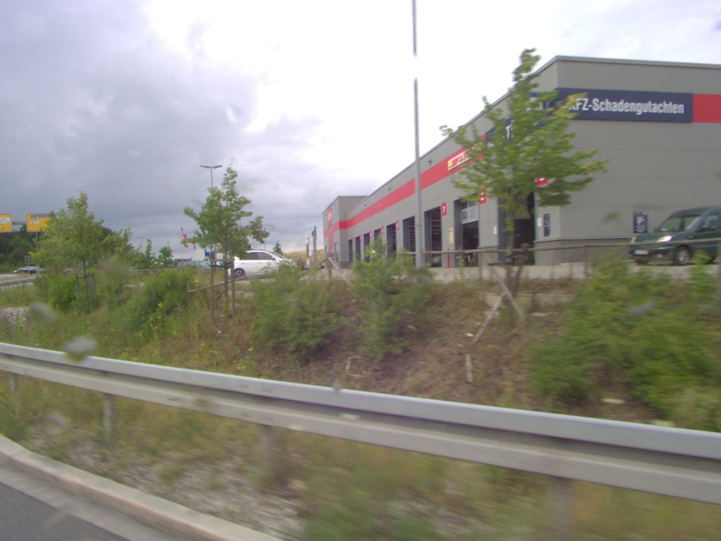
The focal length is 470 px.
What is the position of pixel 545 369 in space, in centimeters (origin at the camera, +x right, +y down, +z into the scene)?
(284, 146, 714)

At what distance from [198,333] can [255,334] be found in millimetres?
2683

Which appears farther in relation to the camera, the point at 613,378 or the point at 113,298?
the point at 113,298

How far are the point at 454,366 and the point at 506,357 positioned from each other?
3.43ft

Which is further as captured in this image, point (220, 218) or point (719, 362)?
point (220, 218)

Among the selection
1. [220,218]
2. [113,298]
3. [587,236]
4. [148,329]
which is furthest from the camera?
[113,298]

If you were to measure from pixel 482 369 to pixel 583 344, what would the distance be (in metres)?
1.76

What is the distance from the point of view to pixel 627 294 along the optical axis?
7776mm

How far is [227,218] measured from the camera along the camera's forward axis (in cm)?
1343

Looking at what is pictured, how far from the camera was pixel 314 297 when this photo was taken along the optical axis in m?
13.0

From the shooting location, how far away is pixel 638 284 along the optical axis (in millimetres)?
8075

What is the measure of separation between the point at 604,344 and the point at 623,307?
1.50m

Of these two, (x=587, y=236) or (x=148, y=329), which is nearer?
(x=148, y=329)

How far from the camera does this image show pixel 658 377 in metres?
6.61

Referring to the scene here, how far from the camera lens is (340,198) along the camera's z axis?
198 ft

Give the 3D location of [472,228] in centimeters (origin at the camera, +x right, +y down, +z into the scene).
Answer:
(648, -234, 2711)

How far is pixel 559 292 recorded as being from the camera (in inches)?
395

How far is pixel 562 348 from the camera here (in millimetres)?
7271

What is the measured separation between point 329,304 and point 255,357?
2.34 metres

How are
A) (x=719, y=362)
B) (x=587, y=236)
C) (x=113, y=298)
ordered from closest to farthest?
1. (x=719, y=362)
2. (x=587, y=236)
3. (x=113, y=298)

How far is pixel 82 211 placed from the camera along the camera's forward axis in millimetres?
21089

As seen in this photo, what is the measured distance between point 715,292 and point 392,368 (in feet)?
20.1

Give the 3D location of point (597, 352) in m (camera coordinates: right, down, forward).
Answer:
(3.83, 1.28, 7.53)
